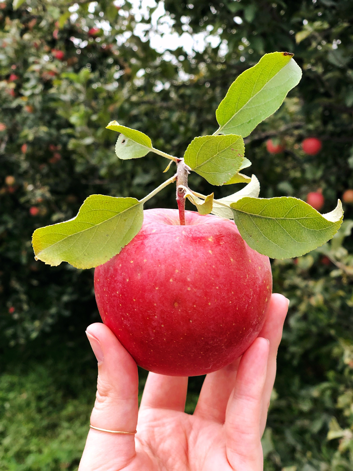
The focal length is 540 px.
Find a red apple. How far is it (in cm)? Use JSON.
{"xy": [185, 293], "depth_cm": 23.6}
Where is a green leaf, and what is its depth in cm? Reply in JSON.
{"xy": [283, 225], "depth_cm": 23.8}
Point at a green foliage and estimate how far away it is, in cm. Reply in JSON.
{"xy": [90, 232], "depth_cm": 24.0}
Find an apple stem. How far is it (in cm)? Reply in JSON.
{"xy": [182, 188], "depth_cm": 24.6}
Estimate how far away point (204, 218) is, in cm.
27.0
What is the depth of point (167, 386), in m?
0.339
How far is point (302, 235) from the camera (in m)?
0.234
